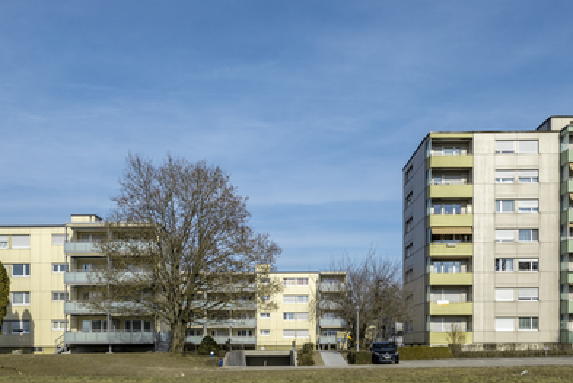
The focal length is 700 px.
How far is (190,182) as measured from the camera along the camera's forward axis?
47978 mm

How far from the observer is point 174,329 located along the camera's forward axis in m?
46.9

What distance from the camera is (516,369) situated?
114 feet

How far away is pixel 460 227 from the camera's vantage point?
63.3m

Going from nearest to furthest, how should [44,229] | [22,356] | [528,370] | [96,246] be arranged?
[528,370] → [22,356] → [96,246] → [44,229]

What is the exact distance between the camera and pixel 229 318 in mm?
59275

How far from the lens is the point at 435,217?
63824 millimetres

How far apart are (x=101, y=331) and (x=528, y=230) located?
38016mm

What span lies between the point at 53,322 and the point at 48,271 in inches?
177

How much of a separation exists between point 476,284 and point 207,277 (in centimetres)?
2688

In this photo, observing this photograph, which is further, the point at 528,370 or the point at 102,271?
the point at 102,271

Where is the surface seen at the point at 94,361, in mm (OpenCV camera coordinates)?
(-10982, 9734, 39616)

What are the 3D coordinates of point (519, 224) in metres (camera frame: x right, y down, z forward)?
(20.55, 2.96, 62.88)

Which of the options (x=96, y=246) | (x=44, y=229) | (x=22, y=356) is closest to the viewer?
(x=22, y=356)

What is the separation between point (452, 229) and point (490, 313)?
797 cm

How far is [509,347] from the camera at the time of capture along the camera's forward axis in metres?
59.9

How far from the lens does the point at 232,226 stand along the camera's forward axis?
47.5 meters

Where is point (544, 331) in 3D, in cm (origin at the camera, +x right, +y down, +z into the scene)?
(2217, 1205, 6144)

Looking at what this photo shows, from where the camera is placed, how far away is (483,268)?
205ft

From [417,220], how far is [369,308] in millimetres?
14155

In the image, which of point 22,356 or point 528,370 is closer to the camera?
point 528,370

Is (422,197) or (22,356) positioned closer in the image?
(22,356)

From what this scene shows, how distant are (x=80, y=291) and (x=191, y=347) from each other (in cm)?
1807
